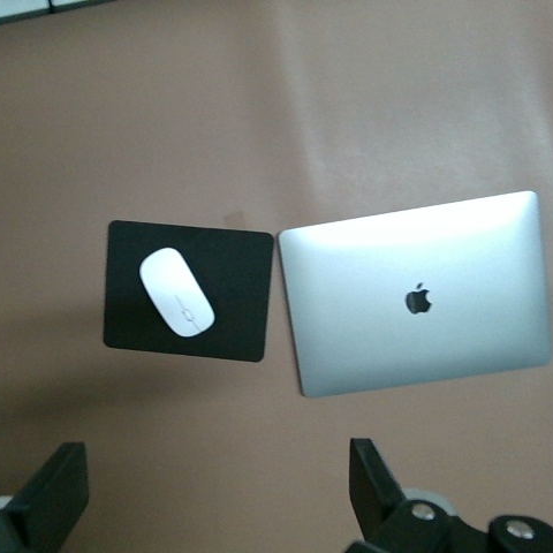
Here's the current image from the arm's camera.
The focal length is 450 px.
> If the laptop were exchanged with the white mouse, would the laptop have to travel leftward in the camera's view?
yes
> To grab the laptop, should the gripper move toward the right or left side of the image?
right
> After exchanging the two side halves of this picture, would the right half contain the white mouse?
yes
